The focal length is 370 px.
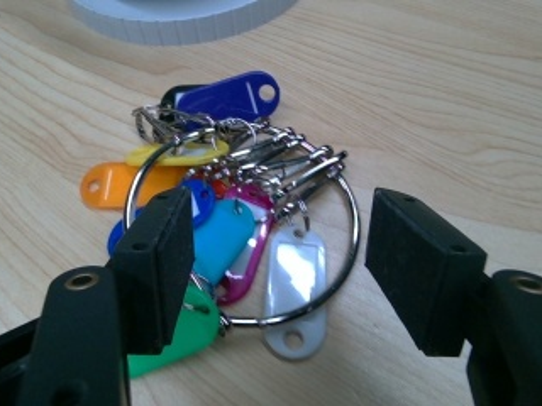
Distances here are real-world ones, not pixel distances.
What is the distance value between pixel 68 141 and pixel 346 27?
0.159 m

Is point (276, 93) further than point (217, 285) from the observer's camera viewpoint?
Yes

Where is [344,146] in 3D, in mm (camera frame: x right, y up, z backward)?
(33, 25, -167)

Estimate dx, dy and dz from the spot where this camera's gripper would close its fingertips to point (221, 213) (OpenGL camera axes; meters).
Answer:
(-0.021, 0.002, -0.023)

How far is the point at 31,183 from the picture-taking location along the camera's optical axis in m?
0.160

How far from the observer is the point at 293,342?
126mm

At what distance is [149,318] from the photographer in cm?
7.0

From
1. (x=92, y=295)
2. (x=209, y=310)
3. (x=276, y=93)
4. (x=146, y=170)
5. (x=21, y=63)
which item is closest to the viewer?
(x=92, y=295)

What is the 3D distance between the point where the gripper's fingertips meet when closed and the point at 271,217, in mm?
31

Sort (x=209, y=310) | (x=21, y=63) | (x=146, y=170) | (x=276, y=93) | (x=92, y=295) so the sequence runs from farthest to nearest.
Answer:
(x=21, y=63), (x=276, y=93), (x=146, y=170), (x=209, y=310), (x=92, y=295)

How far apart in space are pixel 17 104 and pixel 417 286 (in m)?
0.206

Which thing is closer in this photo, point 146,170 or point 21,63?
point 146,170

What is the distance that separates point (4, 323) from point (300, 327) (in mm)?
109

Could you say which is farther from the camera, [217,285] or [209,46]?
[209,46]

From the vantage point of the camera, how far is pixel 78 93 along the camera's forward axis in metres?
0.186

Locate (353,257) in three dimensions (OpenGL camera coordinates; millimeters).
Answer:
(30, -20, -138)

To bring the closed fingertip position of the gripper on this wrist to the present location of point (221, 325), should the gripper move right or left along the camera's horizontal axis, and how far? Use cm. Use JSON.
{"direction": "left", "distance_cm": 1.9}

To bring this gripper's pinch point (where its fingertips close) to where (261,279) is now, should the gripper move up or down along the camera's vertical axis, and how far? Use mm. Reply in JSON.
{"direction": "down", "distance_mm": 22}

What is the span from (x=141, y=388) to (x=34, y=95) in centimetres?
15.9

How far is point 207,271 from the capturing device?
0.127 metres

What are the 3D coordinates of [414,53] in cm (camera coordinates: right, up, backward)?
(7.4, 7.8, -19.6)

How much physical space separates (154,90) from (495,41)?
18.1 cm

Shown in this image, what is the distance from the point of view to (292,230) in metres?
0.144

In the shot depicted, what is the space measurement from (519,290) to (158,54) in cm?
19.6

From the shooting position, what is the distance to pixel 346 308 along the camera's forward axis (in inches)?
5.21

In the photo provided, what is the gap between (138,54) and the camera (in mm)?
200

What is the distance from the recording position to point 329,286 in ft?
0.433
